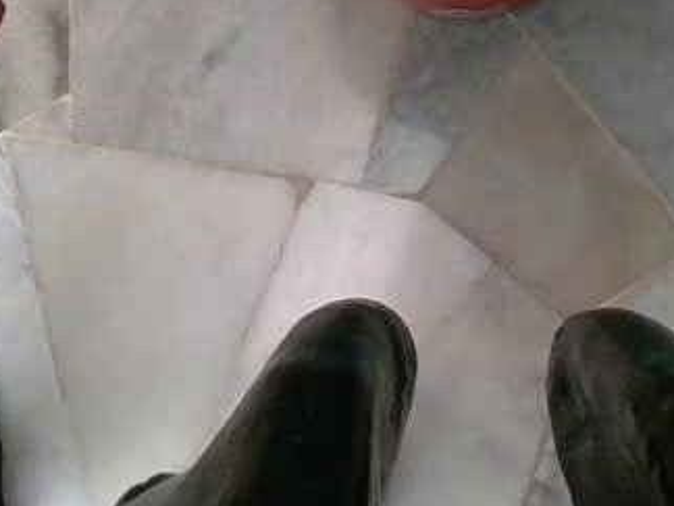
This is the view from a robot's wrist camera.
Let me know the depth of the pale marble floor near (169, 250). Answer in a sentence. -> The camera's distance to the pale marble floor near (169, 250) comes out to 651 mm.
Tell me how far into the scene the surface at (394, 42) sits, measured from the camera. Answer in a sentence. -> Along the camera's viewing axis, the surface at (394, 42) is 643 mm out.
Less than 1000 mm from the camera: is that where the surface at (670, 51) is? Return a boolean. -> true
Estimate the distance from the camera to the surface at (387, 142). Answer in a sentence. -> The camera depth at the surface at (387, 142) is 641 mm.
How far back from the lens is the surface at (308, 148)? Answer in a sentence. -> The surface at (308, 148) lies at roughly 646 mm from the camera.
